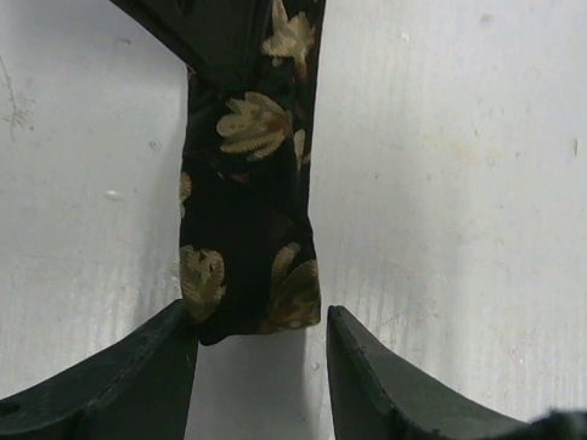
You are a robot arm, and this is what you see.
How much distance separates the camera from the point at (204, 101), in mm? 157 millimeters, roughly.
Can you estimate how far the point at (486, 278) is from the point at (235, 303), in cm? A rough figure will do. About 9 centimeters.
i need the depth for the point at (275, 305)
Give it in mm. Roughly 149 millimeters from the viewpoint.
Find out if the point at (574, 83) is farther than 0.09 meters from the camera yes
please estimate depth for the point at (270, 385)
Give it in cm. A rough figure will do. Maybe 17 centimeters.
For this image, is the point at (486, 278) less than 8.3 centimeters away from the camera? no
